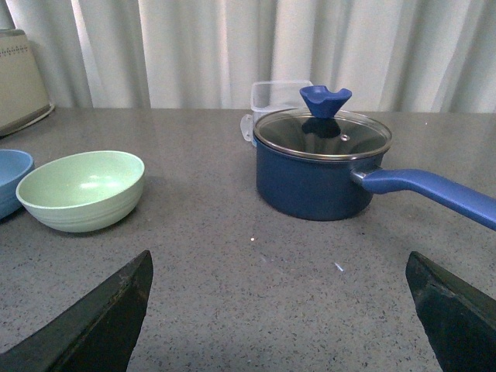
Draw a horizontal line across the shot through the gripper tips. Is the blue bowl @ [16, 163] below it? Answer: No.
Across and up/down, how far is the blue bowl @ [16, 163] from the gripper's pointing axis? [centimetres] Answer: The alignment correction needed for the blue bowl @ [16, 163] in the gripper's frame is 31.8 centimetres left and 10.3 centimetres down.
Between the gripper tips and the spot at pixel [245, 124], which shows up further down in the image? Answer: In the image, the gripper tips appear further down.
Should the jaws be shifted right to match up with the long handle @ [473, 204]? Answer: Yes.
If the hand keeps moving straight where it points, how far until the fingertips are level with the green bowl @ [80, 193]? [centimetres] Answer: Around 27.1 centimetres forward.
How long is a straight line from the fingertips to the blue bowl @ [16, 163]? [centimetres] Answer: The gap is 44.5 centimetres.
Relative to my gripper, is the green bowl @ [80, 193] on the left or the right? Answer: That's left.
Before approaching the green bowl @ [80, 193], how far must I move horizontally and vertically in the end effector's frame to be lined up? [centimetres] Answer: In gripper coordinates, pointing the fingers straight at the green bowl @ [80, 193] calls for a shift of 23.1 centimetres left and 13.7 centimetres down.
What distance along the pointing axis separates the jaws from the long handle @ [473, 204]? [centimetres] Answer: I'd say 12.6 centimetres.
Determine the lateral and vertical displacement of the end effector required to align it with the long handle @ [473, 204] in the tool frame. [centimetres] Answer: It's 16.7 centimetres right and 6.0 centimetres down in the gripper's frame.
